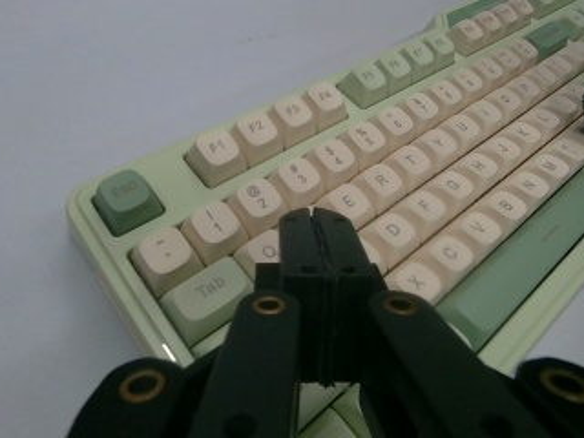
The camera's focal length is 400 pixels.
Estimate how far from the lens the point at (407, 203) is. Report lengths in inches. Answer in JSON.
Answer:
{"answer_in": 6.1}
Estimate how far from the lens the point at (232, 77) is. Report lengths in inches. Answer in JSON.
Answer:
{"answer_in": 9.4}
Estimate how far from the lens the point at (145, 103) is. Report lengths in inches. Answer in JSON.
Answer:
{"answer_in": 8.5}
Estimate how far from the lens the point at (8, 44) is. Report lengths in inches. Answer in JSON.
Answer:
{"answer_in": 9.2}
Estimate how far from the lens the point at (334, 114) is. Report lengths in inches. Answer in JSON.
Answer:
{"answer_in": 6.9}
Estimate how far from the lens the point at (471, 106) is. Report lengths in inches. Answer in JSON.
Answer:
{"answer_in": 7.7}
